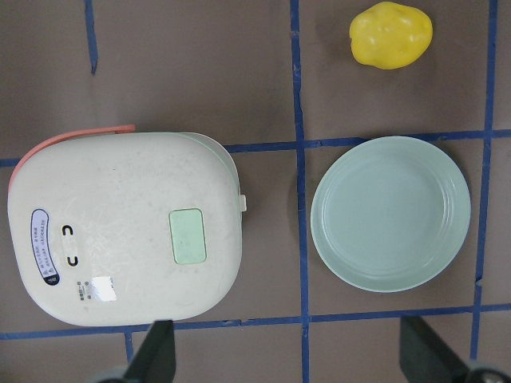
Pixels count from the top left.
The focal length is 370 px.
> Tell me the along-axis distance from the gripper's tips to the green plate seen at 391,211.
32.0 cm ahead.
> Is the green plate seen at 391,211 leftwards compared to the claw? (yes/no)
No
